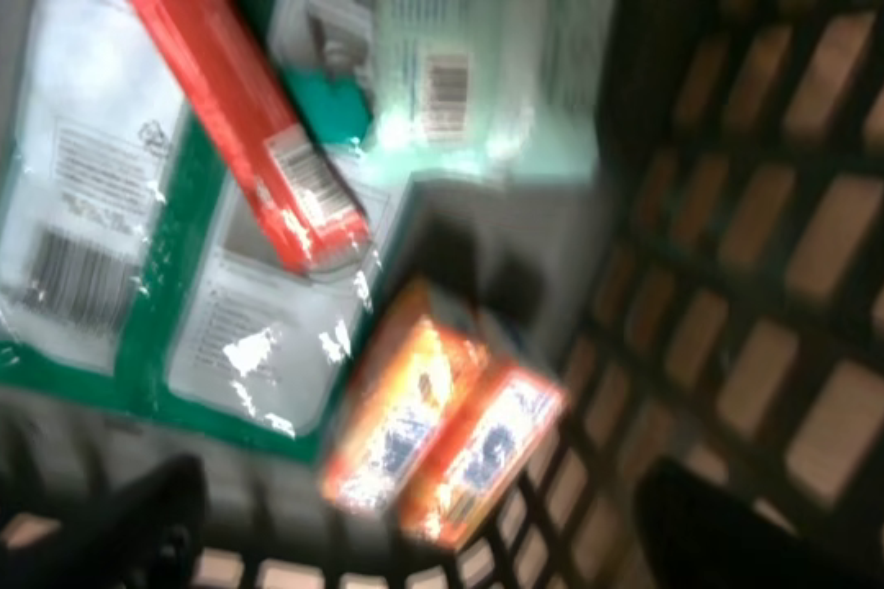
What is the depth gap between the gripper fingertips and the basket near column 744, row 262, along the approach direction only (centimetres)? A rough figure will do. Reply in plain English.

The forward distance from the fingertips along the tool axis to the basket near column 744, row 262 is 6cm.

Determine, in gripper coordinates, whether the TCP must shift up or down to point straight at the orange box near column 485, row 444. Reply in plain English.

To aim directly at the orange box near column 485, row 444, the end effector must shift, in its own frame, down.

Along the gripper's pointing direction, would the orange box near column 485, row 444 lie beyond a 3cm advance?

yes

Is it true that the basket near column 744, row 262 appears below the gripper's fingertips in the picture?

No.

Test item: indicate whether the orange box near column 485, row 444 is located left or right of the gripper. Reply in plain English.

With respect to the fingers, the orange box near column 485, row 444 is located on the right.

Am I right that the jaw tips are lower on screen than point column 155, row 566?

No.

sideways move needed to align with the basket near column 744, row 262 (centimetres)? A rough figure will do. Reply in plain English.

The lateral move that lines the hand up with the basket near column 744, row 262 is 9cm to the right.

